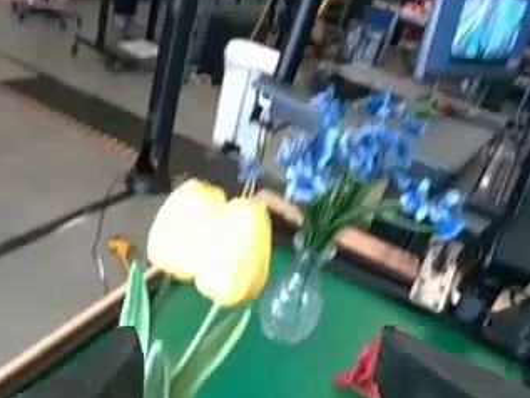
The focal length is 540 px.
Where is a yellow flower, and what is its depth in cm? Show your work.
Location: (179, 234)
Endpoints: (164, 272), (203, 181)
Apparent size = √((203 - 164)² + (272 - 181)²) = 99 px
Real size ≈ 5.0 cm
Depth = focal length · real size / apparent size = 540 · 5.0 / 99 = 27.3 cm
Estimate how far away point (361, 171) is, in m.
0.521
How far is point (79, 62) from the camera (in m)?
4.453
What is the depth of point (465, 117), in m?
1.349
